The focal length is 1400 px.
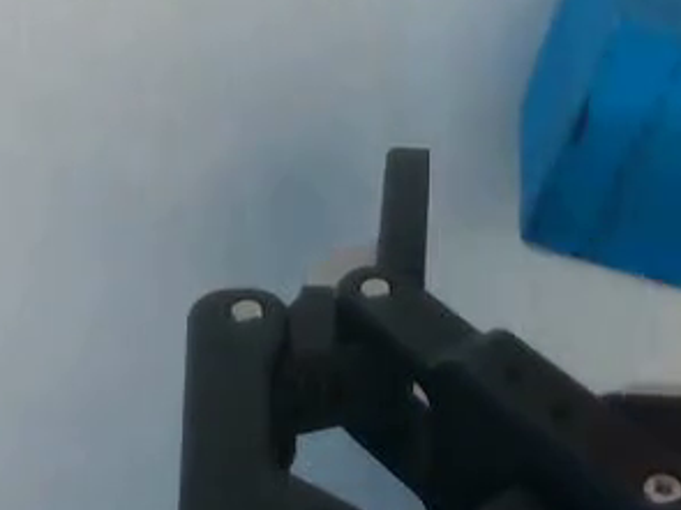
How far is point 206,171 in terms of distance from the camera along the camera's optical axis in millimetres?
321

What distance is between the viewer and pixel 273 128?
31.2 cm

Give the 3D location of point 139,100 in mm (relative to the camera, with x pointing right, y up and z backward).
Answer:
(-43, 33, -312)

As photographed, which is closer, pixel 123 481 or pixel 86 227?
pixel 86 227

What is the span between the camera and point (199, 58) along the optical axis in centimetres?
30.4

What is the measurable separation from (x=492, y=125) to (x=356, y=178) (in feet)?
0.111

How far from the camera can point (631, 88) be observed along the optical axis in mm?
231

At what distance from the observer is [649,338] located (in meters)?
0.335

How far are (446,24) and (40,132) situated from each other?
0.308ft

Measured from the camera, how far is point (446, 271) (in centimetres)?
33.0

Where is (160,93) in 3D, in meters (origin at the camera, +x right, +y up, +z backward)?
(-0.038, 0.034, -0.310)

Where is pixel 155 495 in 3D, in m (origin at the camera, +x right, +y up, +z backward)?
(-0.051, -0.066, -0.390)

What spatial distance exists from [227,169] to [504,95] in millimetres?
65

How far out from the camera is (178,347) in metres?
0.355

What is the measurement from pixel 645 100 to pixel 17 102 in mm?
146

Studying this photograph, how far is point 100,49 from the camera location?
12.05 inches

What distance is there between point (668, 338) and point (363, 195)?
0.082 m

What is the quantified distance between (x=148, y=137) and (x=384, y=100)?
5.3cm

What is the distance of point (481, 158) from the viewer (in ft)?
1.015
